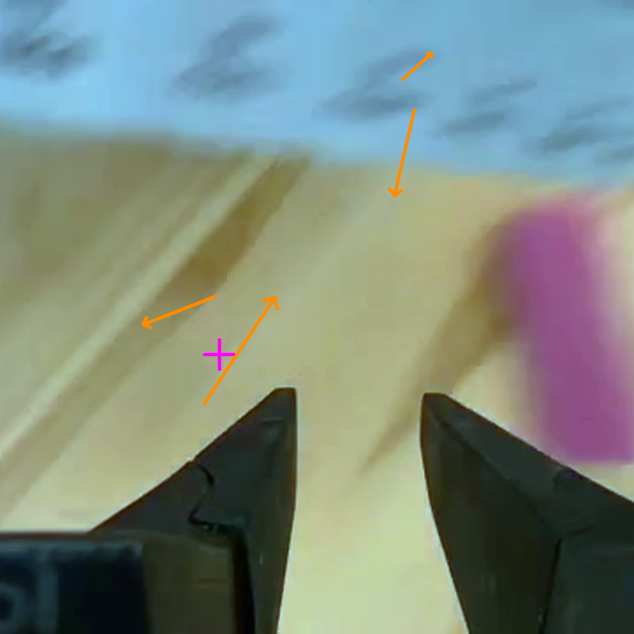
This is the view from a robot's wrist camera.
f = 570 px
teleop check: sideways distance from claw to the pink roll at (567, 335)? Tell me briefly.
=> My estimate is 0.091 meters right.
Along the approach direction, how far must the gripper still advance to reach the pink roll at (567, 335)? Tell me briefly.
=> 0.118 meters ahead.
